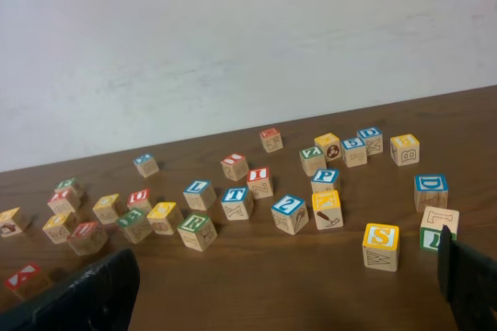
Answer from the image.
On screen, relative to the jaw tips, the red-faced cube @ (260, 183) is higher.
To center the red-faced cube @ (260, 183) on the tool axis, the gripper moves 3.5 cm left and 12.0 cm down.
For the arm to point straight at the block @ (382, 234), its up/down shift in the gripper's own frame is 10.4 cm down.
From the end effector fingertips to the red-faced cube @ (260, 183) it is 31.0 cm.
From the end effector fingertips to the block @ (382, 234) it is 20.7 cm.
